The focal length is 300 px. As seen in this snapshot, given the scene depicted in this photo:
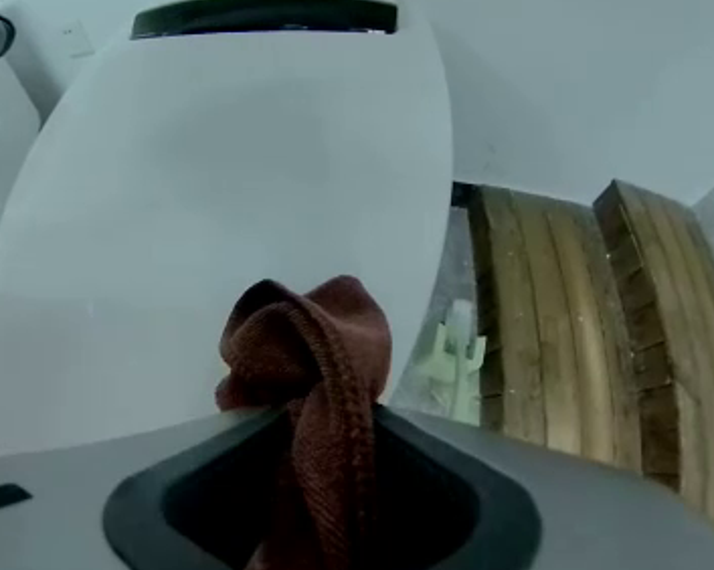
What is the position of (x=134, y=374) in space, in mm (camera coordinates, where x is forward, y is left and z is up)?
(153, 130, -57)

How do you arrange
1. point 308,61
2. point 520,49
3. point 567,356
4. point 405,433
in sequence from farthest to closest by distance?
point 567,356 > point 520,49 > point 308,61 > point 405,433

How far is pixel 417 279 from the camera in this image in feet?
0.585

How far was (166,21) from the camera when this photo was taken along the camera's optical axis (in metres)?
0.220

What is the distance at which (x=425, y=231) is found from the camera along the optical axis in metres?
0.188

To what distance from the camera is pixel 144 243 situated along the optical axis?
0.565ft

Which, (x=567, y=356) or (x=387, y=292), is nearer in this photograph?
(x=387, y=292)

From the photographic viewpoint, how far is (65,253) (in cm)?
16.4

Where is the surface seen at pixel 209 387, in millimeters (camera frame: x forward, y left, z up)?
(155, 80, -58)

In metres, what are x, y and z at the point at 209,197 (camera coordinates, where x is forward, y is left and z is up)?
(0.184, 0.098, 0.058)

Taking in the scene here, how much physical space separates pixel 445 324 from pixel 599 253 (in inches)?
18.14

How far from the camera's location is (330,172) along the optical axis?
0.194 m

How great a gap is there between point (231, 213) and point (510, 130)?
61.4cm

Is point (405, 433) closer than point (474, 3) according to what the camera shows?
Yes

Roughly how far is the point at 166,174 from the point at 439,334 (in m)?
0.497

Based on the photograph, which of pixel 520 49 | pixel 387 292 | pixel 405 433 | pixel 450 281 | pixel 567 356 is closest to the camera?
pixel 405 433

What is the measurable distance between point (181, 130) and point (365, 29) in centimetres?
19.7

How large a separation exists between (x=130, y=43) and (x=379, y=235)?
0.355 metres

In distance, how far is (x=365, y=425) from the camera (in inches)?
3.68

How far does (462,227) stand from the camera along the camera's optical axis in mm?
741

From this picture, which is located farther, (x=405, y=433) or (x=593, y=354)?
(x=593, y=354)

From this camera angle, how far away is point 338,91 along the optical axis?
0.698ft

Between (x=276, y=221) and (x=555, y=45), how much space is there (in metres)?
0.566
